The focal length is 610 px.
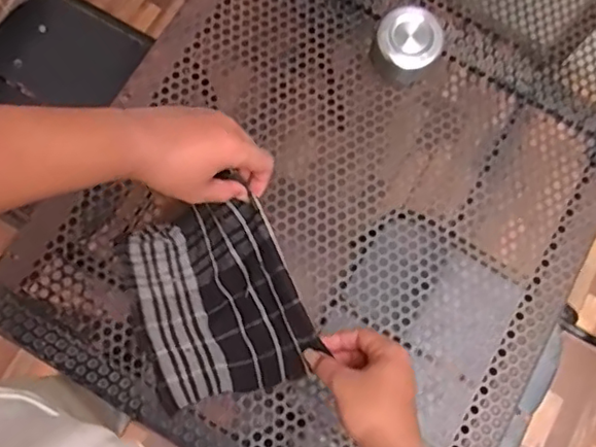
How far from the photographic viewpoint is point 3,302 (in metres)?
0.677

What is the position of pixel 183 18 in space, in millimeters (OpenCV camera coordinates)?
(-144, -258, 763)

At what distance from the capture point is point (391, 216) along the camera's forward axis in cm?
73.0

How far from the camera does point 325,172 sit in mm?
737

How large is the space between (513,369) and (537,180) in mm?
233

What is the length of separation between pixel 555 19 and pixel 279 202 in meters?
0.451

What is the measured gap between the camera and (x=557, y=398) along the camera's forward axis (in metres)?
1.382

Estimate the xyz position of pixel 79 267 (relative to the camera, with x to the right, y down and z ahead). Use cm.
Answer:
(-24.9, 5.0, 69.3)

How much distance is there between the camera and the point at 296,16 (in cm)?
78.0

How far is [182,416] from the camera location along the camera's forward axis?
655mm

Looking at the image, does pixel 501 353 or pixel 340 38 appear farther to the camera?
pixel 340 38

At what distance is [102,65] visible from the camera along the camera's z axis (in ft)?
3.705

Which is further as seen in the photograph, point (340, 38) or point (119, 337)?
point (340, 38)

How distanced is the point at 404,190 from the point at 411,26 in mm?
196

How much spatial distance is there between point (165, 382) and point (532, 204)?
1.582 ft

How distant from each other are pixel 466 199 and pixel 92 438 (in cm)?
51.0

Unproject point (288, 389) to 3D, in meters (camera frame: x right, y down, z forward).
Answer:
(-0.010, 0.185, 0.674)

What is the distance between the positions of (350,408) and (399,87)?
43.5 centimetres

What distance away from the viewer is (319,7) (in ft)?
2.575

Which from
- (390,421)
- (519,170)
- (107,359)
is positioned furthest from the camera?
(519,170)

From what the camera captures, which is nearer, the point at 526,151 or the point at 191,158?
the point at 191,158

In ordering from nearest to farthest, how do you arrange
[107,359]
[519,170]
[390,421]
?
[390,421], [107,359], [519,170]

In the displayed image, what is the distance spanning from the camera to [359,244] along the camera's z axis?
2.361ft
